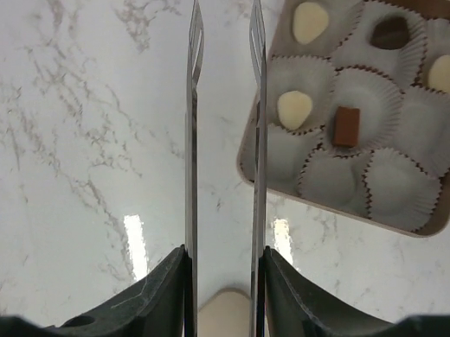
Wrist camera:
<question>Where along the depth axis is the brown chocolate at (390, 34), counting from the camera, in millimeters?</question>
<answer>About 299 millimeters.</answer>
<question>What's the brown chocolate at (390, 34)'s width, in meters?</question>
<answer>About 0.029 meters.</answer>
